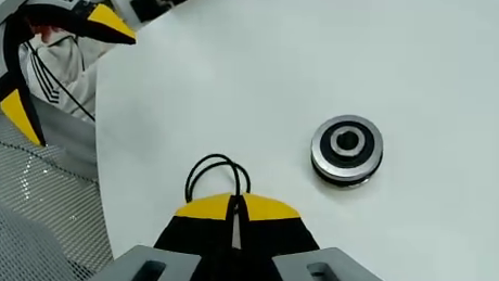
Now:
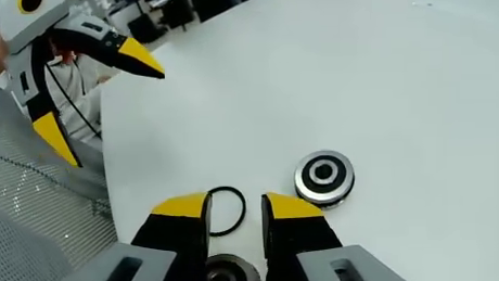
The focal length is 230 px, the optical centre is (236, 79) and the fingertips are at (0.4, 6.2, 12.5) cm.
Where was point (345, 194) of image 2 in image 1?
[372, 171]
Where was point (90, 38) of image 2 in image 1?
[61, 9]
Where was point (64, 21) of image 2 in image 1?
out of view
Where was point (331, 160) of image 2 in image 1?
[356, 126]
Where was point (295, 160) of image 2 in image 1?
[310, 130]
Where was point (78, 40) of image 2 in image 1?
[51, 13]
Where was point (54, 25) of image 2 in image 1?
[27, 1]
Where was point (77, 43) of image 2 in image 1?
[50, 17]
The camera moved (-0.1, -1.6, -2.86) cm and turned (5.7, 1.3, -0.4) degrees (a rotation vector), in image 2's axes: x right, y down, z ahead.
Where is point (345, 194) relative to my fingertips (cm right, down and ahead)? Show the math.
Same point in image 1: (372, 171)
Lens distortion: too large to triangulate
Depth by eye ≈ 12.6 cm
Right of the camera ≈ 7.2 cm
Down from the camera ≈ 7.6 cm
From the fingertips = (right, down, depth) - fingertips = (7.2, 7.6, 12.6) - (0.4, 6.2, 12.5) = (6.8, 1.4, 0.1) cm
Between the fingers? no
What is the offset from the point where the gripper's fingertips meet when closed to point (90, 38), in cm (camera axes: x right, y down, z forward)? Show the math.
Same point in image 1: (61, 9)
Lens distortion: too large to triangulate
Depth by eye ≈ 17.8 cm
Right of the camera ≈ -13.4 cm
Down from the camera ≈ -3.8 cm
From the fingertips = (right, down, depth) - fingertips = (-13.4, -3.8, 17.8) - (0.4, 6.2, 12.5) = (-13.8, -10.0, 5.3) cm
Between the fingers? no
